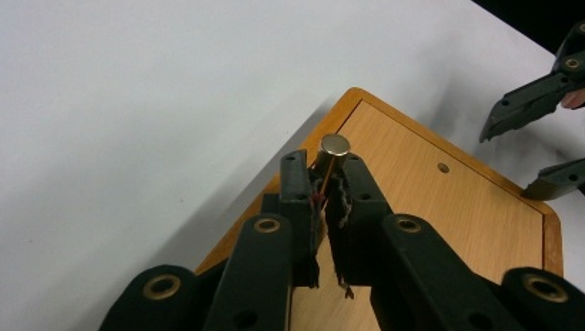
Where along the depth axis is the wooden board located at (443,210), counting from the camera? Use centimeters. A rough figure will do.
Around 12 centimeters.

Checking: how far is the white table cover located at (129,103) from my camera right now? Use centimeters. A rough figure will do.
13 centimeters from the camera.

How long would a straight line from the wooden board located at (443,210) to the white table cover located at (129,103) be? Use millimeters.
Somewhere around 139 millimeters.

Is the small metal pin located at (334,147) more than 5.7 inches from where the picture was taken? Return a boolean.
False

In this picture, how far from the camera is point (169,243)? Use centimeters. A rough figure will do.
About 11 centimeters from the camera.

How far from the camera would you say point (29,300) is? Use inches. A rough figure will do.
Looks like 3 inches.

